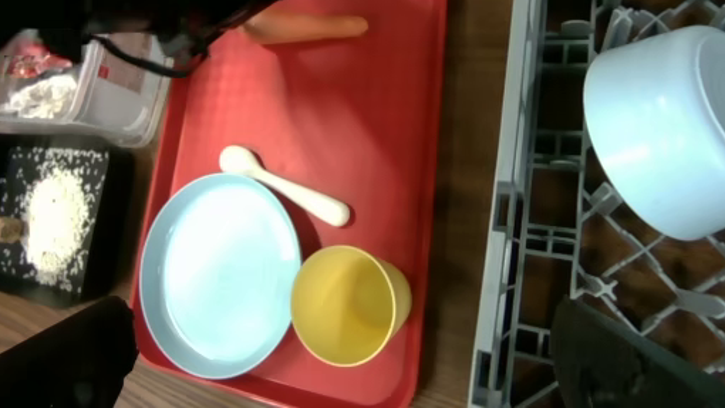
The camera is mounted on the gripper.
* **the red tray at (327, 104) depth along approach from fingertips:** 347 mm
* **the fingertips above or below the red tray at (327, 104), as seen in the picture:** Below
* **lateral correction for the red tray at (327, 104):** Left
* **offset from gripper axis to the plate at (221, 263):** 118 mm to the left and 214 mm down
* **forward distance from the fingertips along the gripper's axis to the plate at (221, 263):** 289 mm
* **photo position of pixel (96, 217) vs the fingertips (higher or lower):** Higher
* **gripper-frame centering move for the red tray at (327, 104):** 15 mm to the left and 71 mm down
